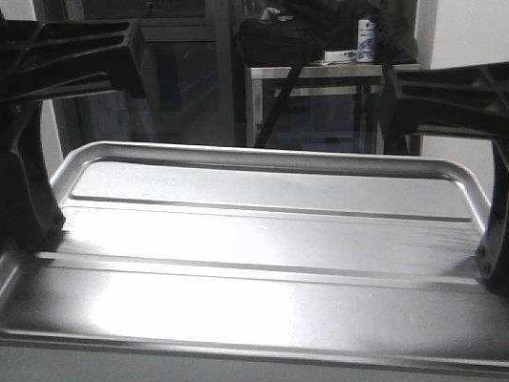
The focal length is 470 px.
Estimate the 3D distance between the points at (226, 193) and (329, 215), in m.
0.059
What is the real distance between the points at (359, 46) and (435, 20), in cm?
38.3
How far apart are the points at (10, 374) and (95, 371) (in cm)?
26.3
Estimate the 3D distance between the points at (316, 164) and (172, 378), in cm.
121.1
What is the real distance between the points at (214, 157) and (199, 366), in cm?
122.3
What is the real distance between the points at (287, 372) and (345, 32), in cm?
127.0
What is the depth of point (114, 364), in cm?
142.8
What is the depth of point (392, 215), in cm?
25.3
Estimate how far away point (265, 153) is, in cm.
28.3
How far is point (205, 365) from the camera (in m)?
1.404
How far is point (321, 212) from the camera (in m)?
0.254
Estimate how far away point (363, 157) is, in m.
0.281
